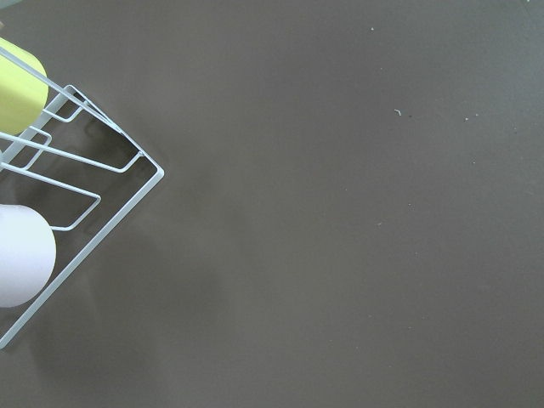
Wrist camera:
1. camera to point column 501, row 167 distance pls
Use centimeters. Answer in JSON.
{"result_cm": 35.6}
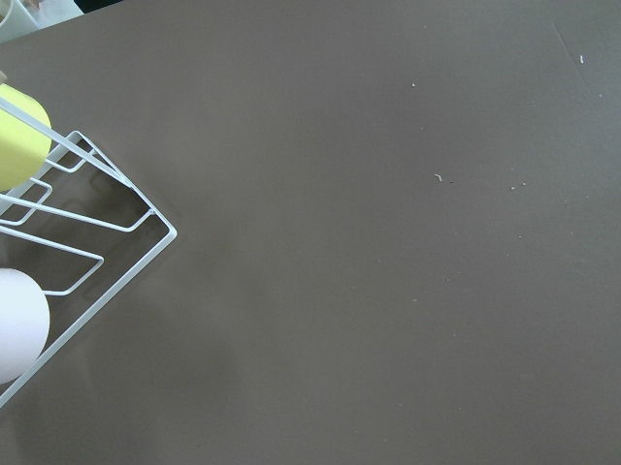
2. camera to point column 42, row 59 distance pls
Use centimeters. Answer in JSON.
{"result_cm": 43.6}
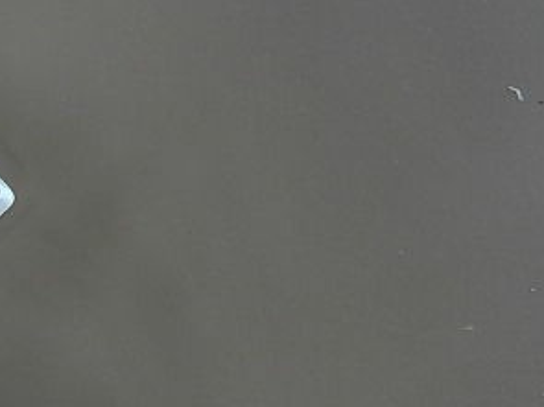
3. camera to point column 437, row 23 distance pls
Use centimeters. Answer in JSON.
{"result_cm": 39.3}
